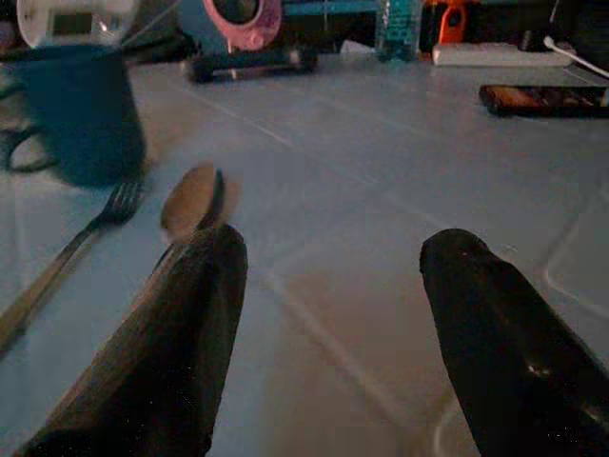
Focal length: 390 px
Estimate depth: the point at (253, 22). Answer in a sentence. Measured from the camera, the point at (253, 22) is 59.6 cm away.
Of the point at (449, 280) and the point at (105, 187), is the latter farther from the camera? Yep
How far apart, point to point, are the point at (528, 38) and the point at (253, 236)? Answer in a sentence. Taking depth into account, the point at (528, 38) and the point at (253, 236) are 49.1 cm apart.
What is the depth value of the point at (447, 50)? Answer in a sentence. The camera's distance to the point at (447, 50) comes out to 51.8 cm.
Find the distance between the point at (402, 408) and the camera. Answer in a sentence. The scene depth at the point at (402, 408) is 12.0 cm.
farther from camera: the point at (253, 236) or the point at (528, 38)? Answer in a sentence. Comparing how far the point at (253, 236) and the point at (528, 38) are from the camera, the farther is the point at (528, 38).
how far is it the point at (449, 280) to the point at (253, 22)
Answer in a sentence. distance from the point at (449, 280) to the point at (253, 22) is roughly 61.6 cm
